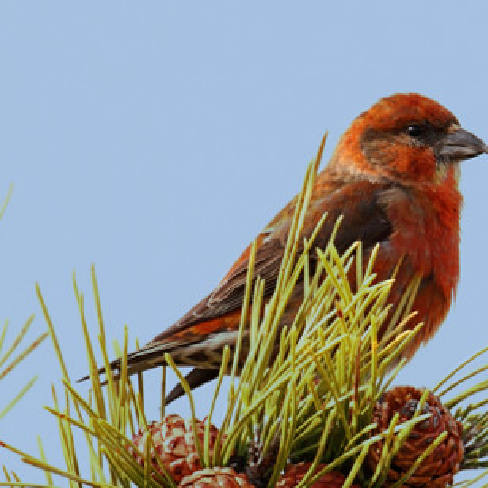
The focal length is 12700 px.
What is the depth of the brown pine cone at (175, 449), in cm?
336.6
